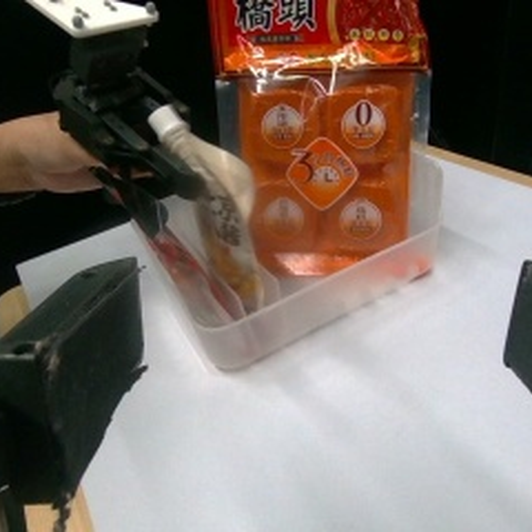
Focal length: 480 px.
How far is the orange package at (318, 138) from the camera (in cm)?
41.1
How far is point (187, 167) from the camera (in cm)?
31.5
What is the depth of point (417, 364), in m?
0.34
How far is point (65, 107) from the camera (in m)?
0.33
